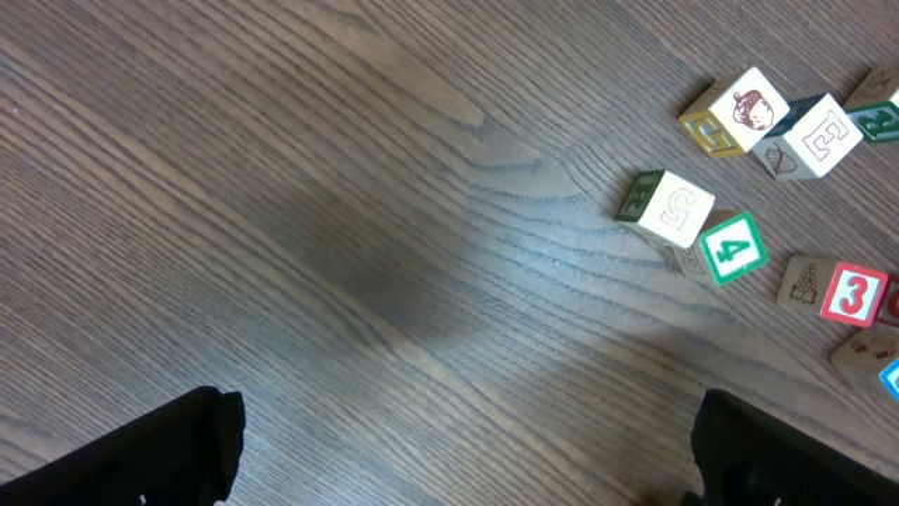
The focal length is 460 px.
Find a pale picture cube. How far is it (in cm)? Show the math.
Pixel: (666, 208)
Endpoints: (631, 190), (701, 227)
Size in pixels = √((701 - 631)² + (227 - 190)²) = 79 px
Real size ≈ 3.9 cm
Distance = focal length × real size / size in pixels = 460 × 3.9 / 79 = 22.7 cm
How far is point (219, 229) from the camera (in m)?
0.24
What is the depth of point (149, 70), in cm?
23.3
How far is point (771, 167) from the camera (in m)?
0.25
